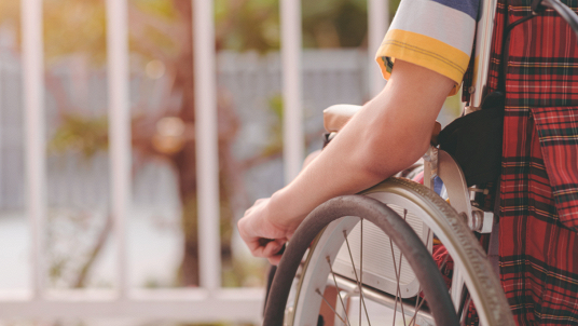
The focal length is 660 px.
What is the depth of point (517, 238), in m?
0.987
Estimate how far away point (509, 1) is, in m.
0.979
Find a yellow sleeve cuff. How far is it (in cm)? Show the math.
Pixel: (422, 55)
Edges: (381, 45), (467, 66)
Span in the image = sqrt((467 - 381)^2 + (66 - 45)^2) = 89 px
Real span: about 13.0 cm
Depth = focal length * real span / span in the image = 660 * 13.0 / 89 = 96.4 cm
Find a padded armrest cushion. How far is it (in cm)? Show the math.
Pixel: (338, 116)
Edges: (324, 126), (360, 106)
Span in the image = sqrt((360 - 324)^2 + (126 - 106)^2) = 41 px
Real span: about 8.1 cm
Depth = focal length * real span / span in the image = 660 * 8.1 / 41 = 130.4 cm
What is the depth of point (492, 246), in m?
1.017
